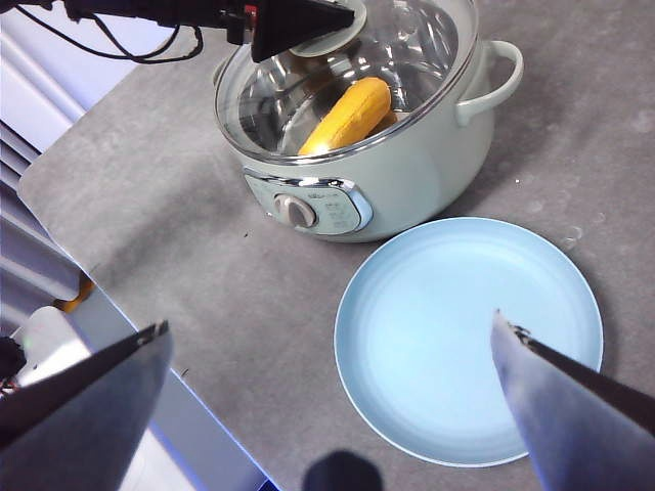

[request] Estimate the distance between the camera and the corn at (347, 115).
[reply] 437 millimetres
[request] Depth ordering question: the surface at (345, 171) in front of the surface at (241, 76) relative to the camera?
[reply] yep
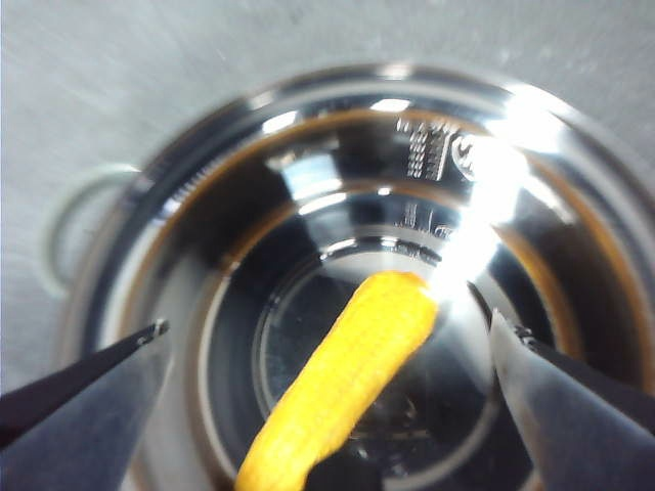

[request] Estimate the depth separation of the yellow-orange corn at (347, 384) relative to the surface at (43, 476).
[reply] 126 millimetres
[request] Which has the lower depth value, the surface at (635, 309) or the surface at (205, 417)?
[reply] the surface at (635, 309)
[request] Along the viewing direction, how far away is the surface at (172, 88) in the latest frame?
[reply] 392 millimetres
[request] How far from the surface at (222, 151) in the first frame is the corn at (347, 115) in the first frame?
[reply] 241 millimetres
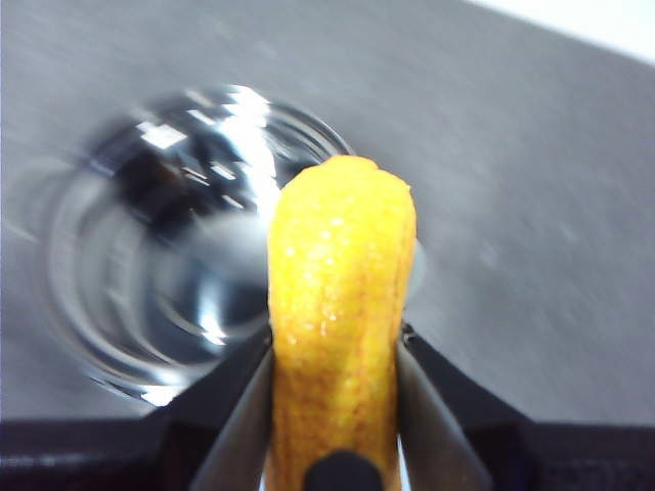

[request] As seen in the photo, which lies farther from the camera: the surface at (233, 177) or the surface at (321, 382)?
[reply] the surface at (233, 177)
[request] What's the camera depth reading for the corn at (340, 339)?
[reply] 99 millimetres
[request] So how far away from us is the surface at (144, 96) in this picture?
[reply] 543 millimetres
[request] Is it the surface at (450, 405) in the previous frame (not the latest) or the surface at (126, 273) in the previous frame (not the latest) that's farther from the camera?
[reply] the surface at (450, 405) in the previous frame (not the latest)
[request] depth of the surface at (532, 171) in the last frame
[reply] 507 millimetres
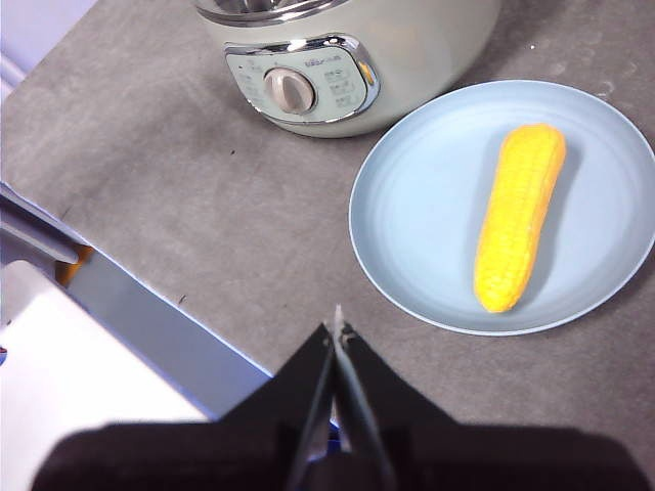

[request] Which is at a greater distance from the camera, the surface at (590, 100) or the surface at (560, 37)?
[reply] the surface at (560, 37)
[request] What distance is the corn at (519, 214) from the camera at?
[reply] 285 millimetres
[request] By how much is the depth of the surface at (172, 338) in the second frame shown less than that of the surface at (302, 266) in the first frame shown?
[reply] 252 millimetres
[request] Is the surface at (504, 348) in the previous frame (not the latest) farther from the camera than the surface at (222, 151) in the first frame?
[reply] nope
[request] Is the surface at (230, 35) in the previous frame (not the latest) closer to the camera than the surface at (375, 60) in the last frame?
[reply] nope
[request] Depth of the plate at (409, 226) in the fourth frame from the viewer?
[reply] 349 millimetres
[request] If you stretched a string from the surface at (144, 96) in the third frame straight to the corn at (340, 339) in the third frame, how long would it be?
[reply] 533 millimetres
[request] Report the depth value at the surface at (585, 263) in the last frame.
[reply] 293 millimetres
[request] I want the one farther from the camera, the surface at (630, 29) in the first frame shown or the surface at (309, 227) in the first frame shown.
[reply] the surface at (630, 29) in the first frame shown
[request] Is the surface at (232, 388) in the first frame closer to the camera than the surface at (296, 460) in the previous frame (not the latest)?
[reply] nope
